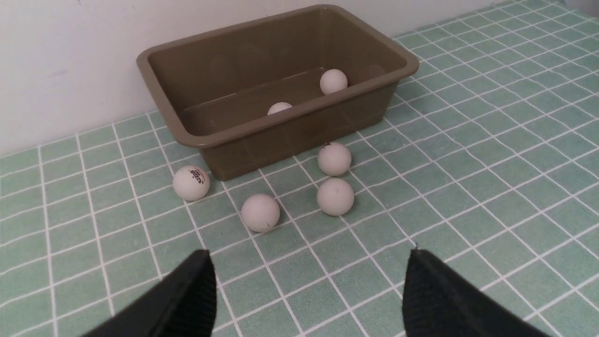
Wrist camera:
which is wider irl, the box seen at (221, 73) or the ball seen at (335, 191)? the box
How must the ball seen at (335, 191) translate in the camera frame (left/right, up/down, forward/back) to arrive where the box seen at (221, 73) is? 152 mm left, 165 mm up, 178 mm forward
